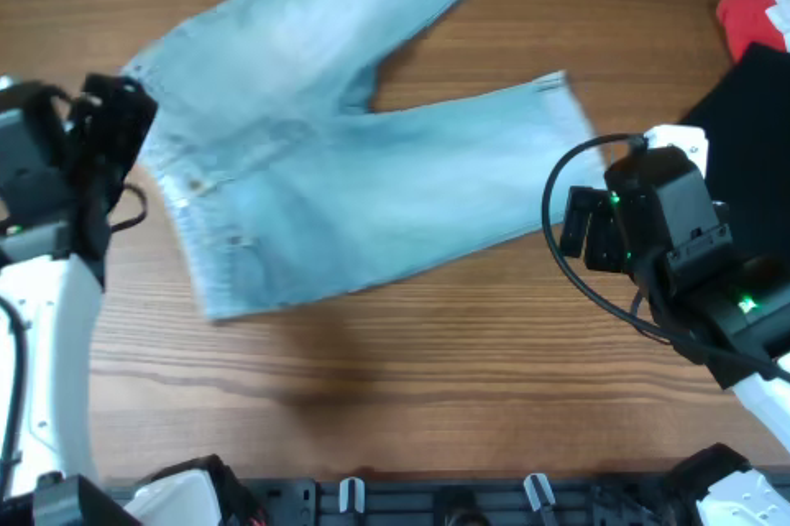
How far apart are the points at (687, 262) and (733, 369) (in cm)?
7.9
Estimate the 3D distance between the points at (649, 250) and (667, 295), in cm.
3.6
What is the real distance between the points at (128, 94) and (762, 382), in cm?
57.6
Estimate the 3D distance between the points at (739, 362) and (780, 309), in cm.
4.3
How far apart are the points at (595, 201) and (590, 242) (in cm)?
3.6
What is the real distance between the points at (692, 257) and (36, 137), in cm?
49.0
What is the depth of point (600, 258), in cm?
65.1
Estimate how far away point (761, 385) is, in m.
0.46
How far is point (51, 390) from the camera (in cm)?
45.2
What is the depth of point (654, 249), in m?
0.54
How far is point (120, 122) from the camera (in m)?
0.68
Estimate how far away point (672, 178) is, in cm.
50.0
